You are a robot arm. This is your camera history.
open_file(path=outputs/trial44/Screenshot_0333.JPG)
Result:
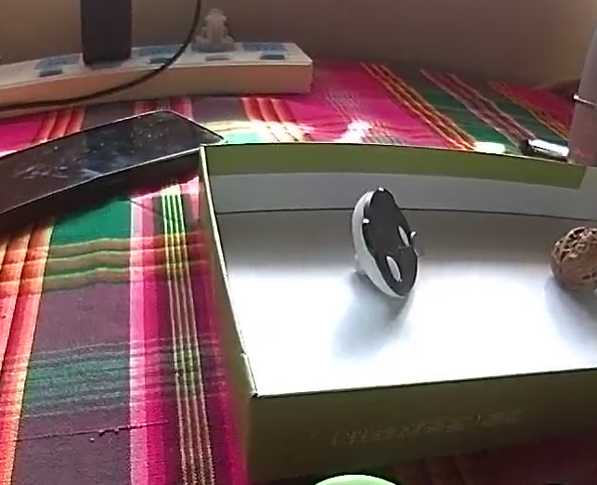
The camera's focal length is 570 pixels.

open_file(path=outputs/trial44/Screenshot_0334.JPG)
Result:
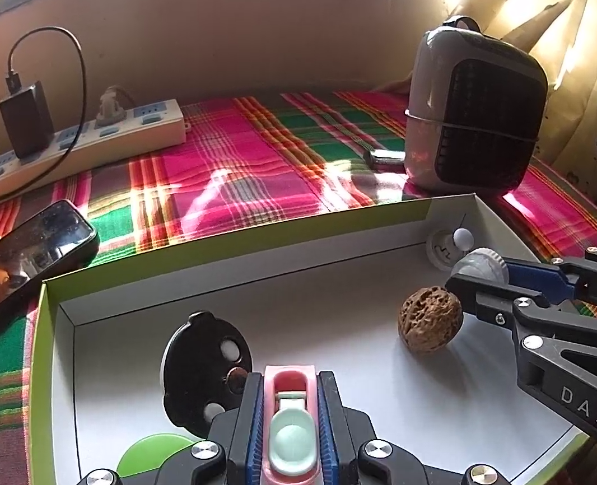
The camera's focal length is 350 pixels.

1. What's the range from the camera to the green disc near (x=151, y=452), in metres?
0.082 meters
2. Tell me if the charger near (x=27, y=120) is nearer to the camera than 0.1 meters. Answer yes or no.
no
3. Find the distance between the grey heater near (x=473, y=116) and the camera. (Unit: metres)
0.210 meters
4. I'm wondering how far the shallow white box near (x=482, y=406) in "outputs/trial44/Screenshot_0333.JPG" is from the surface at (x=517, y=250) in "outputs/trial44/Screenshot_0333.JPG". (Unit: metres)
0.136 meters
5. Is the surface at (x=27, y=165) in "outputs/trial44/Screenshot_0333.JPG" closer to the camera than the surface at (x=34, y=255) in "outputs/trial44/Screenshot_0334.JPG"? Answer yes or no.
no
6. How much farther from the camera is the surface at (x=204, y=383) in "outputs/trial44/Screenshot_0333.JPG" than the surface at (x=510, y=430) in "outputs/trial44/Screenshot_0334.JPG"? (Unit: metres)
0.058 meters
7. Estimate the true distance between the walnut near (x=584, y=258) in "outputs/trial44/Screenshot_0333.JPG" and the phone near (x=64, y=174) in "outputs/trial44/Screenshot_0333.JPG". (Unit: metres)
0.247 meters
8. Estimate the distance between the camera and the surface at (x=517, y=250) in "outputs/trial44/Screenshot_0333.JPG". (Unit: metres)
0.264 meters
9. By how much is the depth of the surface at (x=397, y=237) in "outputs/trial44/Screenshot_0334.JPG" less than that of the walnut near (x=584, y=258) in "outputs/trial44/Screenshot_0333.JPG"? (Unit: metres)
0.037 meters
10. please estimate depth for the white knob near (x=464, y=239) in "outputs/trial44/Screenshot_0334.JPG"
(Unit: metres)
0.169 meters
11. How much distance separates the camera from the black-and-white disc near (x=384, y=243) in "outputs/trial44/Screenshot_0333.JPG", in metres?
0.213 meters
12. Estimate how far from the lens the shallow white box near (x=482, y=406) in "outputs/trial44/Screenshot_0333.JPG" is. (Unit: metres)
0.147 meters
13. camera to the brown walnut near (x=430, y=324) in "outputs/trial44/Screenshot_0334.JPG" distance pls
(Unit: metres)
0.135 meters
